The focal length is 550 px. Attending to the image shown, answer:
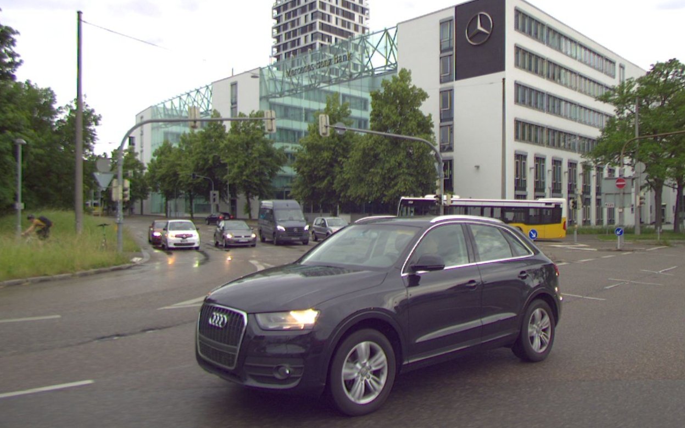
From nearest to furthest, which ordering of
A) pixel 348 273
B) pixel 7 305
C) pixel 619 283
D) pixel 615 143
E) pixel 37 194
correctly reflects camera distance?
pixel 348 273
pixel 7 305
pixel 619 283
pixel 615 143
pixel 37 194

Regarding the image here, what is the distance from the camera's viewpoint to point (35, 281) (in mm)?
14359

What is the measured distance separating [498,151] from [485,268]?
48160mm

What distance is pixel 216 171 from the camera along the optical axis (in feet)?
242

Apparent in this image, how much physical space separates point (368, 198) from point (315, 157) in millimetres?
8648

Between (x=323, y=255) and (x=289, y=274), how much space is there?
1.05 metres

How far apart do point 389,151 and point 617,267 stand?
32273 millimetres

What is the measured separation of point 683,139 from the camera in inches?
1815

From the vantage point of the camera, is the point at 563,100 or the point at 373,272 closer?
the point at 373,272

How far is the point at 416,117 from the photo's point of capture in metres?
47.9

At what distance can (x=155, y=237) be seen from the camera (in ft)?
108

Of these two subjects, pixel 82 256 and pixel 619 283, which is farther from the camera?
pixel 82 256

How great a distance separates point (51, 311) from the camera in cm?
939

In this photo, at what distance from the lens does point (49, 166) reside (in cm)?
4356

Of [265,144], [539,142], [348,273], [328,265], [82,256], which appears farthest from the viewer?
[265,144]

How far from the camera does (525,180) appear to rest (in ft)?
176

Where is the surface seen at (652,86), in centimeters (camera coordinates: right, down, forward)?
(2629, -1038, 4547)

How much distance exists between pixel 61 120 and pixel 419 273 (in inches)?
1953

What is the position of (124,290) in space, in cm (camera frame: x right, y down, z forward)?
(-491, 167, 1242)

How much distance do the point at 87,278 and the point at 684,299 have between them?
15444 millimetres

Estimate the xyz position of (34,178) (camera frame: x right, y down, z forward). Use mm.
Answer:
(-25978, -2921, 46640)

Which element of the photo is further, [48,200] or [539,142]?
[539,142]

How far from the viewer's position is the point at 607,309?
928 cm
